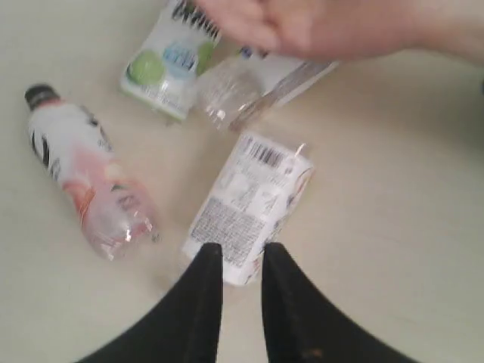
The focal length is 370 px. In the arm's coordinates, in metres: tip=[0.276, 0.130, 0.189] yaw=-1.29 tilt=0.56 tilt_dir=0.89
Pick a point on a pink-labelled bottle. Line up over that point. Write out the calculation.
Pink-labelled bottle: pixel (69, 141)
Where the gripper would land: (320, 228)
Error right in the picture ≈ -0.222 m
Error up in the picture ≈ 0.074 m
Picture right, in the arm's axes = (cos(yaw), sin(yaw)) = (cos(-1.29), sin(-1.29)) = (0.277, -0.961)
Picture up, in the arm's axes = (-sin(yaw), cos(yaw)) = (0.961, 0.277)
Move = error right × picture right + error up × picture up = -0.222 × (0.277, -0.961) + 0.074 × (0.961, 0.277) = (0.010, 0.234) m
New position = tip + move = (0.276, 0.130) + (0.010, 0.234) = (0.286, 0.364) m
Length of the move = √(0.010² + 0.234²) = 0.234 m
Already lined up (within 0.02 m)? 0.234 ≥ 0.02, so no
